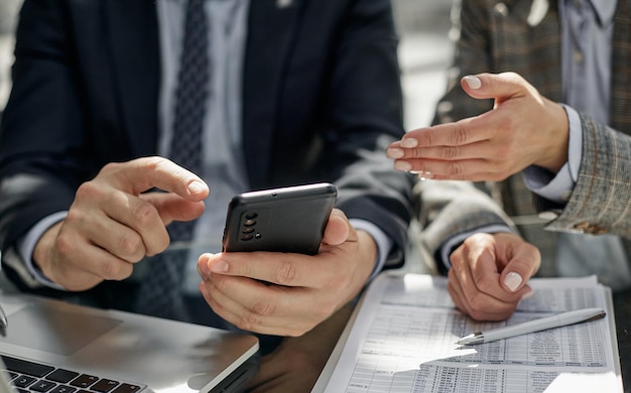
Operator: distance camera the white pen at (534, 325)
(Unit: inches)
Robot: 32.3 inches
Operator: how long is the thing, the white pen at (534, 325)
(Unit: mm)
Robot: 120 millimeters
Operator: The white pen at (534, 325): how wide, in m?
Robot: 0.009 meters
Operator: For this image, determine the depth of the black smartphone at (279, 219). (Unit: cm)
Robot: 76.0 centimeters
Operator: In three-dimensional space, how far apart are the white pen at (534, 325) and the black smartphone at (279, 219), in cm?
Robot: 22.5 centimeters
